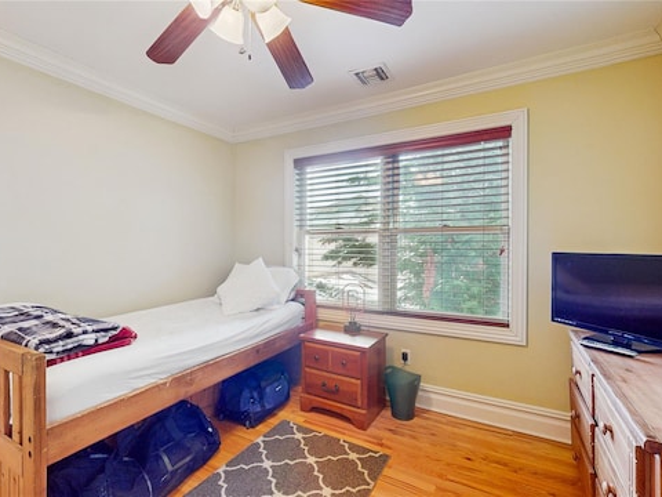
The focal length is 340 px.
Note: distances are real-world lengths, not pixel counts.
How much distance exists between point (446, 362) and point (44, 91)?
326cm

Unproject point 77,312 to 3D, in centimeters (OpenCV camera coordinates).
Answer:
(-171, 43, 222)

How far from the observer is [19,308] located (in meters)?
1.71

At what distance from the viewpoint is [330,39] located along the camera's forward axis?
78.2 inches

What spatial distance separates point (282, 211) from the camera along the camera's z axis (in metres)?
3.29

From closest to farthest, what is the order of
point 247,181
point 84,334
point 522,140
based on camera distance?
point 84,334 < point 522,140 < point 247,181

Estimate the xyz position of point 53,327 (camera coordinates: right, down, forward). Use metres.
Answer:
(-1.28, 0.37, 1.51)

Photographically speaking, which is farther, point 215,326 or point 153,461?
point 215,326

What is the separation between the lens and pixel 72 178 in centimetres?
220

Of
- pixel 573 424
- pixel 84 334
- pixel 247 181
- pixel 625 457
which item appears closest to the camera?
pixel 625 457

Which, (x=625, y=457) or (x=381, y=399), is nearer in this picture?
(x=625, y=457)

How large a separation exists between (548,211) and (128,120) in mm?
3062

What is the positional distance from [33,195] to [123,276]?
2.56 feet

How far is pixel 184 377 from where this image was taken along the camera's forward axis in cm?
182

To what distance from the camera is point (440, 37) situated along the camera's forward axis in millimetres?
2002

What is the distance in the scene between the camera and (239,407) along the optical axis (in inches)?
92.3

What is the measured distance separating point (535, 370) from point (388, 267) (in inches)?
47.7

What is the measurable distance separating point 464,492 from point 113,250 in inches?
105

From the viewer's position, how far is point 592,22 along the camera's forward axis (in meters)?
1.90

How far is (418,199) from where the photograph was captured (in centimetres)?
272

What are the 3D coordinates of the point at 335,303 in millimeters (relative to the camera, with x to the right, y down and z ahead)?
(36, 488, 3060)

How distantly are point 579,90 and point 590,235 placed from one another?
911mm

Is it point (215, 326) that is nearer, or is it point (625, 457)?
point (625, 457)
